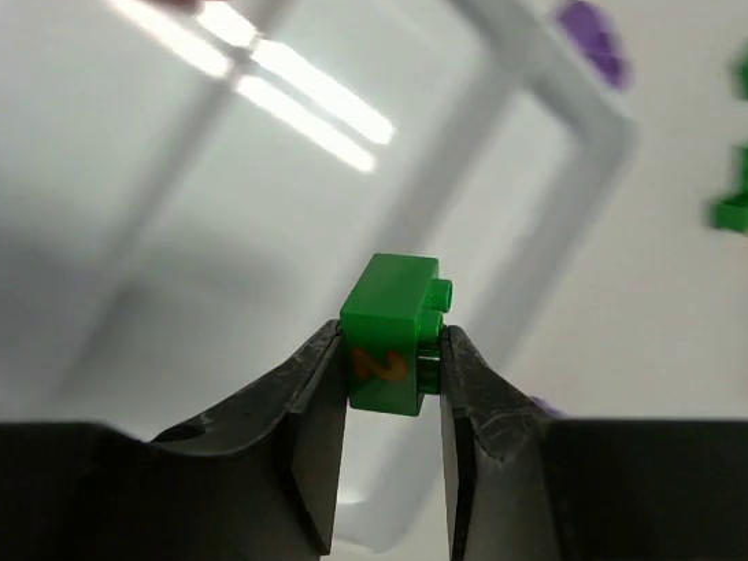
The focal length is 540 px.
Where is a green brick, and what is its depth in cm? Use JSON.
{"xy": [392, 312], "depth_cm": 12.7}
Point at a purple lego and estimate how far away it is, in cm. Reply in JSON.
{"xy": [581, 19], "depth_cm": 28.8}
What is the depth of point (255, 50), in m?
0.222
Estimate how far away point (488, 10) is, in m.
0.257
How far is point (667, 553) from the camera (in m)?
0.029
